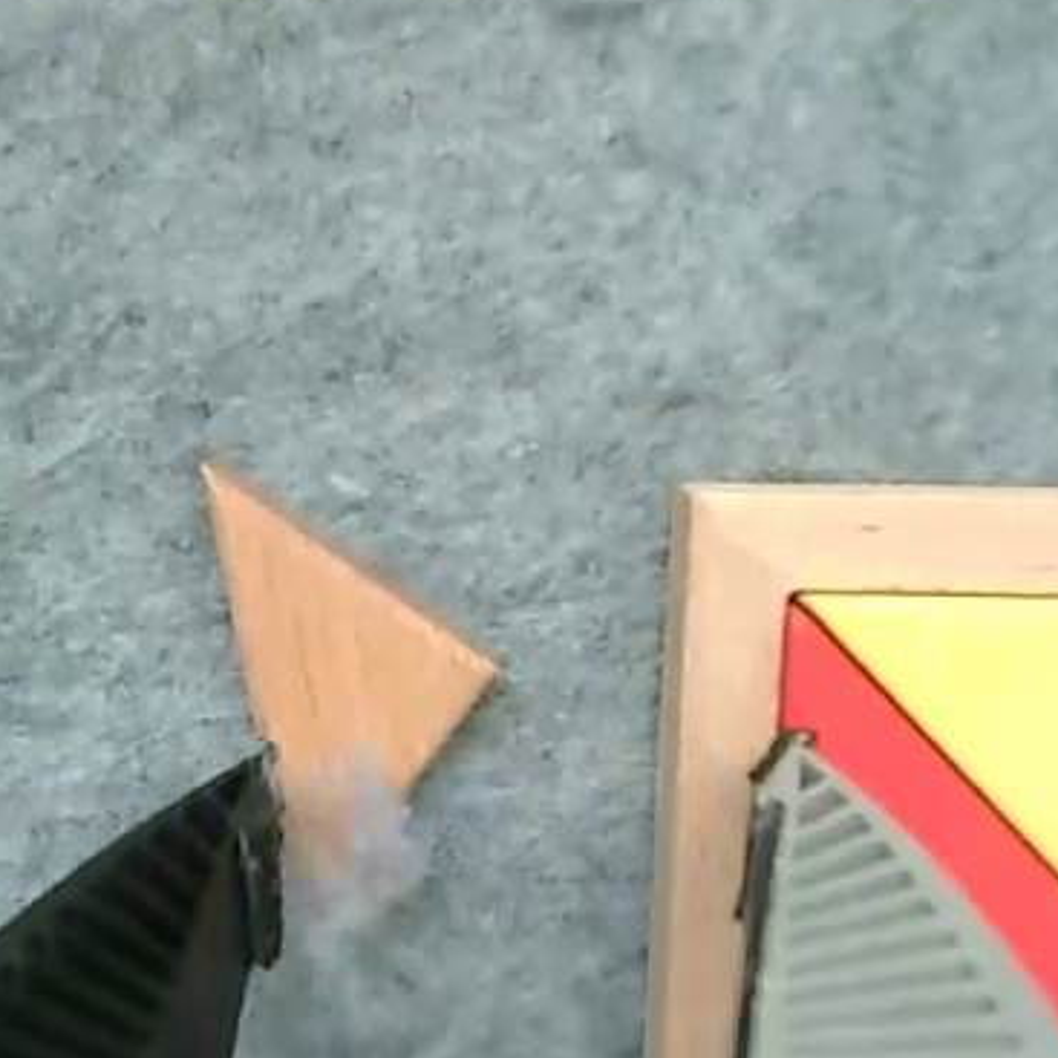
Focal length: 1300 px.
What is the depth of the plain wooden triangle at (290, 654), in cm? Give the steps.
Real span: about 1.9 cm
Opposite edges: (252, 708), (356, 563)
Span in pixels = sqrt((356 - 252)^2 + (708 - 563)^2) = 178 px
Depth = focal length * real span / span in pixels = 1300 * 1.9 / 178 = 13.9 cm
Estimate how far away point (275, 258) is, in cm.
12.8
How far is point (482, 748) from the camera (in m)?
0.137
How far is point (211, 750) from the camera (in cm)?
13.9
